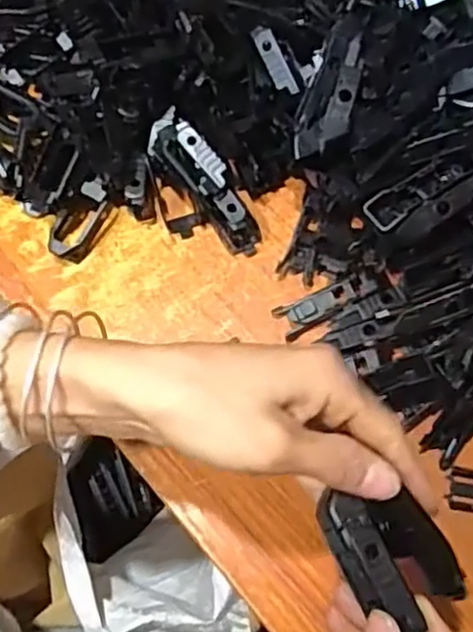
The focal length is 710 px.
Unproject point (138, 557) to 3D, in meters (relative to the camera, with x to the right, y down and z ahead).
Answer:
(-0.074, 0.184, 0.542)

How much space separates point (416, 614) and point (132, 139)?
29.6 cm

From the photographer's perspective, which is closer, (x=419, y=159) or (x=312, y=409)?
(x=312, y=409)

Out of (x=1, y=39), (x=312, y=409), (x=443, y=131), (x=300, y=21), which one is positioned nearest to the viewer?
(x=312, y=409)

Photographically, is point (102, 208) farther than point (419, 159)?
Yes

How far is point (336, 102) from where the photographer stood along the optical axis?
1.236 ft

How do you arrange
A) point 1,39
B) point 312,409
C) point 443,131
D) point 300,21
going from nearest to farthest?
point 312,409, point 443,131, point 300,21, point 1,39

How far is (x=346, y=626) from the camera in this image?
28.3 centimetres

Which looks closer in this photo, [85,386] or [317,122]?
[85,386]

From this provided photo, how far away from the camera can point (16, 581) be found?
506 millimetres

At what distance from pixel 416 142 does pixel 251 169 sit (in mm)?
101

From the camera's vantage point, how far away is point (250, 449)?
0.256 metres

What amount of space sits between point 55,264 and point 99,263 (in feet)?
0.086

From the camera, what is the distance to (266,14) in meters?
0.395

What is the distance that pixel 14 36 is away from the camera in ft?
1.480

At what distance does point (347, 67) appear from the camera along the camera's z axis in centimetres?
38.1

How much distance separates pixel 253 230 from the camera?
425 millimetres

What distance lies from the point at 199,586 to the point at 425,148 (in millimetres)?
329

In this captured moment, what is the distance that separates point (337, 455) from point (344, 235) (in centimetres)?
15.8

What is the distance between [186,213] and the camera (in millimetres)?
432

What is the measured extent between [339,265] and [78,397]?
0.185m

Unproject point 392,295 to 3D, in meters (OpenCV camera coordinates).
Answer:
(0.088, -0.011, 0.396)

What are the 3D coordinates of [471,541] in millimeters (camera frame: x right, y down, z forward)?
(122, 117, 363)
